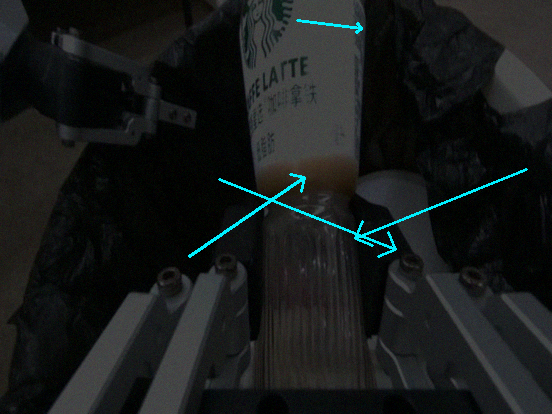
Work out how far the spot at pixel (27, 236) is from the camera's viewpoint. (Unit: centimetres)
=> 54.2
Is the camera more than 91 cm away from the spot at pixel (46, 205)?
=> no
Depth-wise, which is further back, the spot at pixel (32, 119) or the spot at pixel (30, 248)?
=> spot at pixel (32, 119)
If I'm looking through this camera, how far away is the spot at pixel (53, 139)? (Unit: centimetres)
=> 65.4
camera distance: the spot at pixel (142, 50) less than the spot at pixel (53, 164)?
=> no
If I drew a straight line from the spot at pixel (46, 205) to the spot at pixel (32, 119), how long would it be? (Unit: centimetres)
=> 22.3
